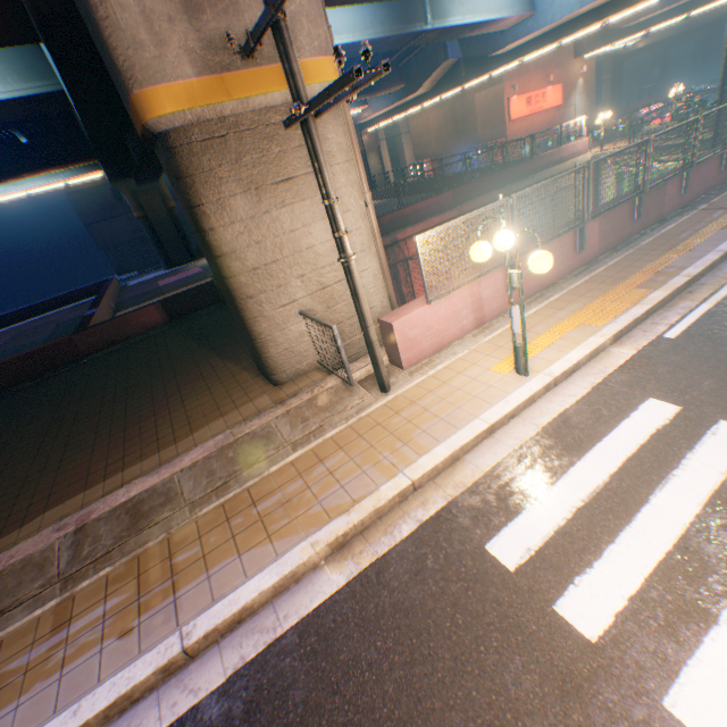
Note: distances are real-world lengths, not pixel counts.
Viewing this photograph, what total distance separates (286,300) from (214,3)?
13.8ft

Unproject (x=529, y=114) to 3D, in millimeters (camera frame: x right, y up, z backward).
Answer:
(13942, 20889, -30453)

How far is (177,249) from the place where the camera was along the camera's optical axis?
31.9 meters

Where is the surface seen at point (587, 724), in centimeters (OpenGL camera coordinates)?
(154, -247, -249)

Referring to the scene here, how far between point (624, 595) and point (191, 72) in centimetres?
783

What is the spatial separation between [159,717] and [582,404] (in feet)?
19.0

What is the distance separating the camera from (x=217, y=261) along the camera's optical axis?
612 cm

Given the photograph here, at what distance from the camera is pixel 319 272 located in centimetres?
691

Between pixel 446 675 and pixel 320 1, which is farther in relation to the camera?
pixel 320 1

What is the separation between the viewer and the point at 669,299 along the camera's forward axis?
6719 millimetres

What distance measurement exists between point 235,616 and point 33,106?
53.1 ft

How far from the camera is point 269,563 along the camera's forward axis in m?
4.01

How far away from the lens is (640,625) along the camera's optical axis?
9.42 feet

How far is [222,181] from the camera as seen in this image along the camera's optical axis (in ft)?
18.6

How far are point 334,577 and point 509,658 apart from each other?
5.80ft

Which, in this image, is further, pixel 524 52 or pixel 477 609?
pixel 524 52

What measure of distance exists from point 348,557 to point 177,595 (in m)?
1.90

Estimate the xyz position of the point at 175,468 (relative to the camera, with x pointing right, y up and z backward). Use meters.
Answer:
(-2.92, -1.63, -5.64)

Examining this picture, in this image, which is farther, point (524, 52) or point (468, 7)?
point (524, 52)

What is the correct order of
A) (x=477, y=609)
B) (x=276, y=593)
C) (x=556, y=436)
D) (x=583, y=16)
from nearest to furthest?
(x=477, y=609), (x=276, y=593), (x=556, y=436), (x=583, y=16)

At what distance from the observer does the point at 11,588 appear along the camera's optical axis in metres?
4.54

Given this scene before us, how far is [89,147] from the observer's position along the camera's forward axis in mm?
19984

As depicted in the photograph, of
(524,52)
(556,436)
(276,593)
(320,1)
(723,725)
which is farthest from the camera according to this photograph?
(524,52)
